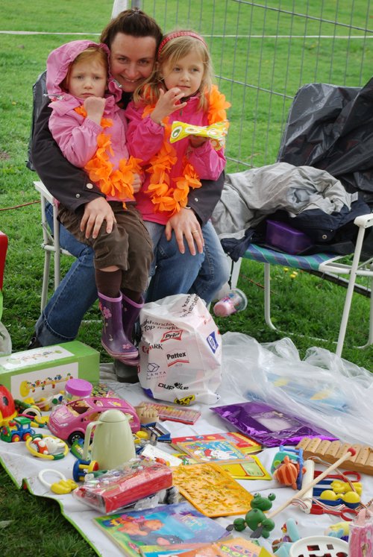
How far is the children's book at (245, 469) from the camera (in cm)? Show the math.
Endpoints: (219, 464), (271, 478)
Real size ≈ 17.5 cm
Size in the image = √((271 - 219)² + (478 - 464)²) = 54 px
Focal length ≈ 800 px
Distance = focal length × real size / size in the image = 800 × 17.5 / 54 = 259.3 cm
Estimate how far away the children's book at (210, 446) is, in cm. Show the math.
Endpoints: (173, 447), (261, 448)
Real size ≈ 30.1 cm
Size in the image = √((261 - 173)² + (448 - 447)²) = 88 px
Distance = focal length × real size / size in the image = 800 × 30.1 / 88 = 273.6 cm
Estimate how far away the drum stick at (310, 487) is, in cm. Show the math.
Endpoints: (270, 518), (355, 449)
Real size ≈ 33.5 cm
Size in the image = √((355 - 270)² + (518 - 449)²) = 109 px
Distance = focal length × real size / size in the image = 800 × 33.5 / 109 = 245.9 cm
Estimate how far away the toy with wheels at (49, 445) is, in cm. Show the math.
Endpoints: (25, 445), (69, 450)
Real size ≈ 14.2 cm
Size in the image = √((69 - 25)² + (450 - 445)²) = 44 px
Distance = focal length × real size / size in the image = 800 × 14.2 / 44 = 258.2 cm
